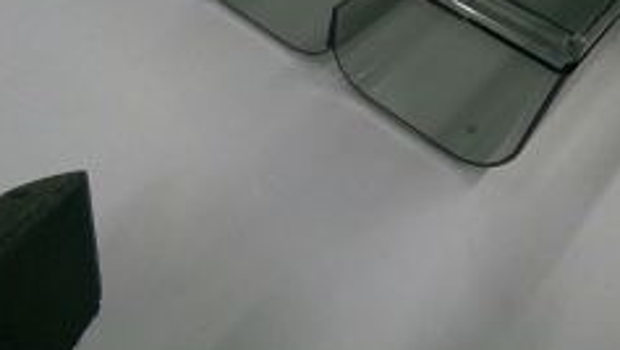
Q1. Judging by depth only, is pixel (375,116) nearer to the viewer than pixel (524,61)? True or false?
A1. False.

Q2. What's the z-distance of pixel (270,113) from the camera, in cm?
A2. 16.8 centimetres.

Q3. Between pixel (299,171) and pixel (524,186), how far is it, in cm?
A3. 6.3 centimetres.

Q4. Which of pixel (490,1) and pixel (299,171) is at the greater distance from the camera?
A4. Pixel (299,171).

